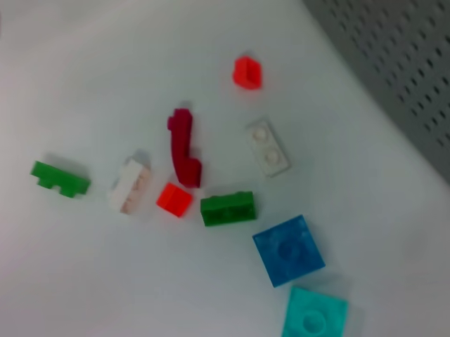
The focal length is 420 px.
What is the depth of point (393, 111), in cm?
24.1
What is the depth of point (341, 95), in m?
0.272
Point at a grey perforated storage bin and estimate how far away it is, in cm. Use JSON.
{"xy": [394, 41], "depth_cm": 19.1}
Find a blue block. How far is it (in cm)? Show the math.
Position in the image: (288, 250)
Edges: (277, 225), (299, 276)
Apparent size = sqrt((299 - 277)^2 + (276 - 225)^2) = 56 px
Actual size ≈ 3.1 cm
Distance = focal length * actual size / apparent size = 420 * 3.1 / 56 = 23.2 cm
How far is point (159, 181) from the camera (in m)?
0.271
